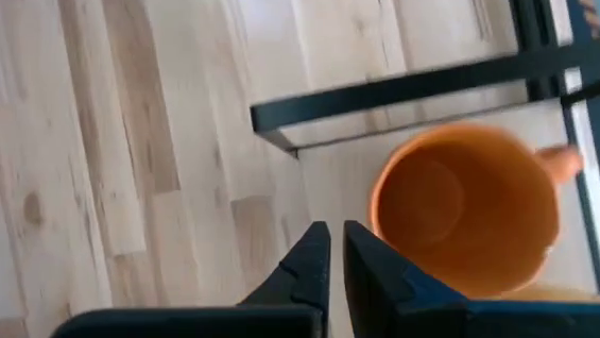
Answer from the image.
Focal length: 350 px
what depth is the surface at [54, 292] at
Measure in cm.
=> 33.2 centimeters
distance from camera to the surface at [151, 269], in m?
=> 0.324 meters
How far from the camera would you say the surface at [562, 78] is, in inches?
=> 10.7 inches
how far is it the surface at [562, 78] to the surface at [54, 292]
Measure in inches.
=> 19.4 inches
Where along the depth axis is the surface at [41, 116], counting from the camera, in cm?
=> 33.6 centimeters
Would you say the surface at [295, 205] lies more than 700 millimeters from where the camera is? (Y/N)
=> N
